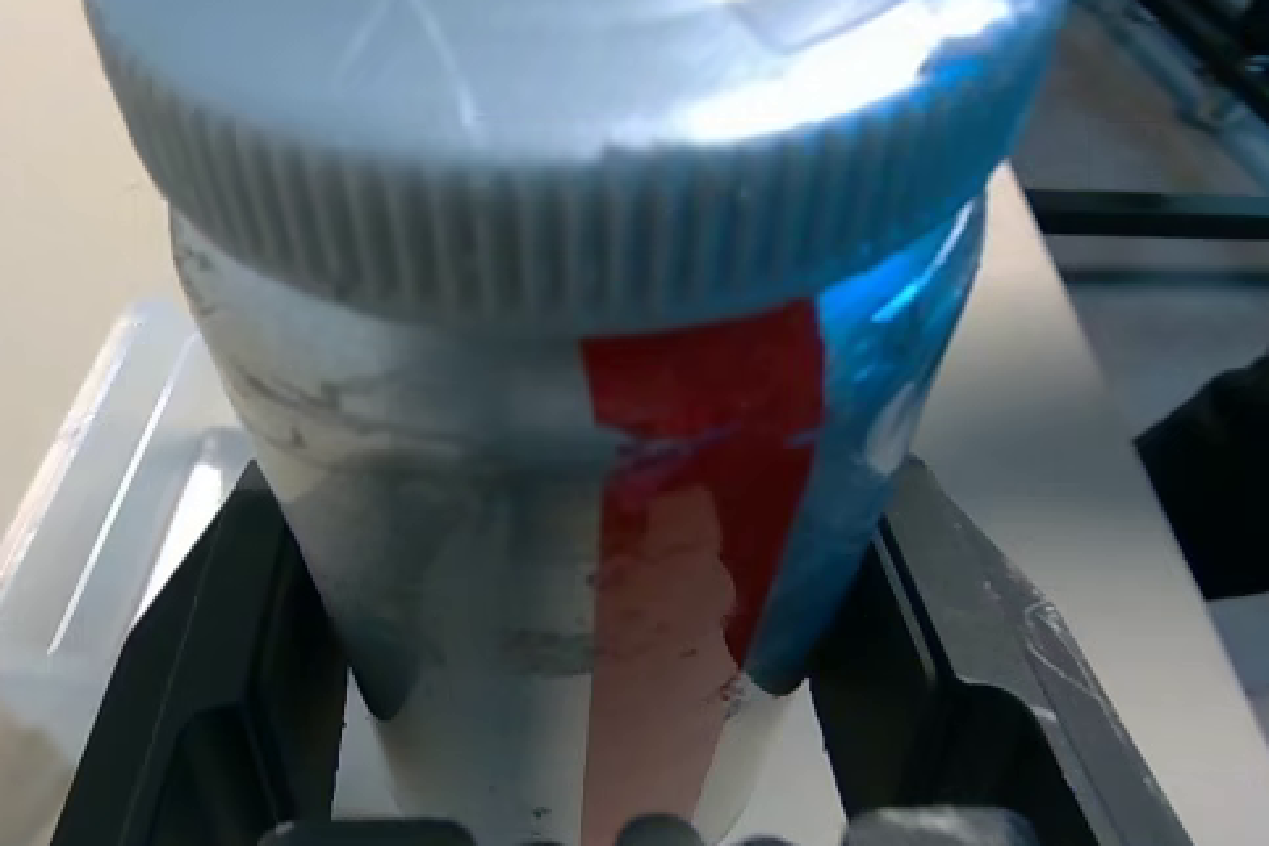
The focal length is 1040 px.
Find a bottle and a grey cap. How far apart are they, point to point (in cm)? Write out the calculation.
Bottle: pixel (574, 111), depth ~ 4.9 cm
Grey cap: pixel (579, 53), depth ~ 5.0 cm
Gap in the image plane ~ 0.3 cm
Depth gap = 5.0 - 4.9 = 0.1 cm
Straight-line distance = sqrt(gap in the image plane**2 + depth gap**2) = sqrt(0.3**2 + 0.1**2) = 0.3 cm
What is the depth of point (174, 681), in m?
0.082
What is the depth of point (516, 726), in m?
0.087
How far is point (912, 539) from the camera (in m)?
0.091
